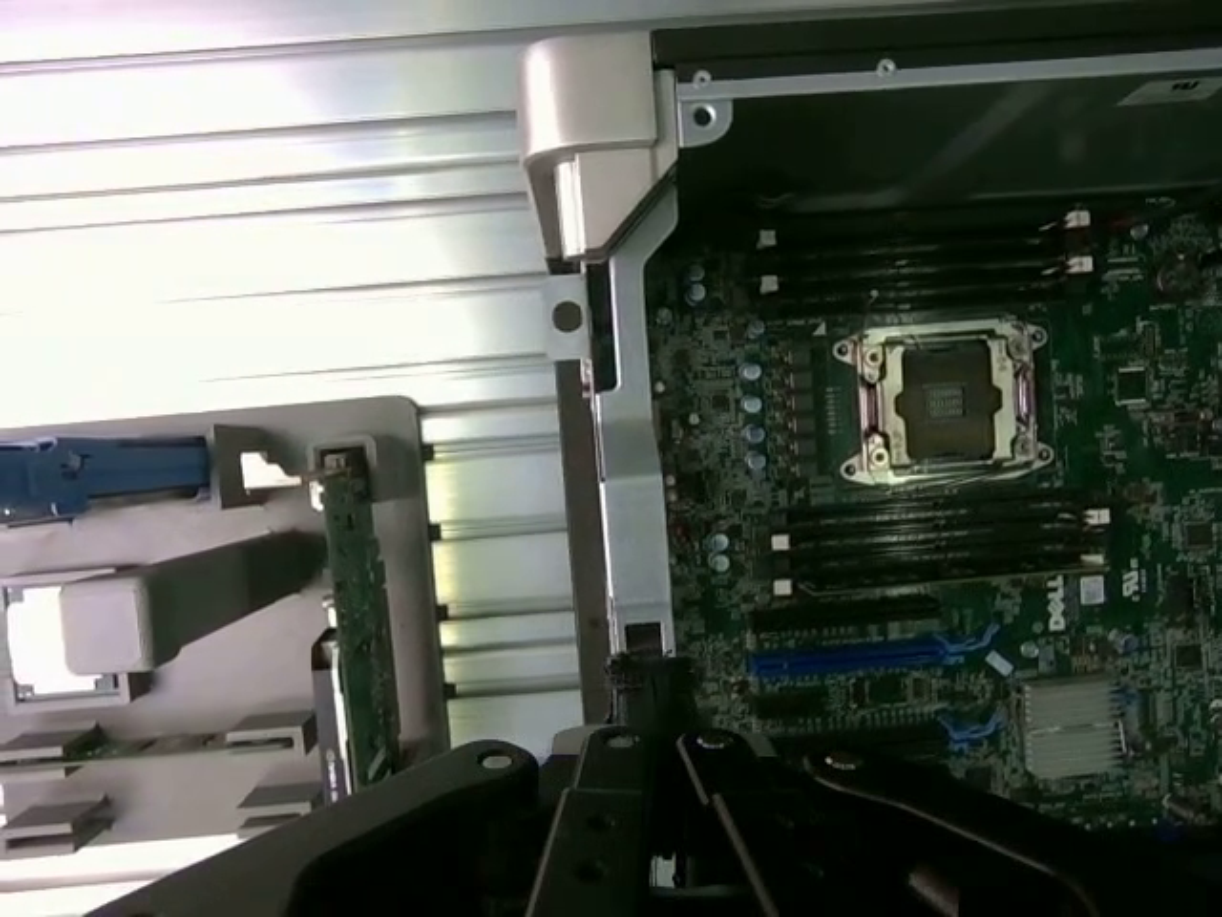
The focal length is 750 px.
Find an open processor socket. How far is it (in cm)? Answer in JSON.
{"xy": [946, 400], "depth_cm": 35.3}
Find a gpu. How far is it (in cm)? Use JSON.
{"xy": [358, 633], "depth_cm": 30.8}
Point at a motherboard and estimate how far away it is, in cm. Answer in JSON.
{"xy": [917, 575], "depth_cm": 35.3}
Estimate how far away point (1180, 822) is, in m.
0.365
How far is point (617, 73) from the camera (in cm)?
20.0
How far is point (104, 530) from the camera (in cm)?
36.3
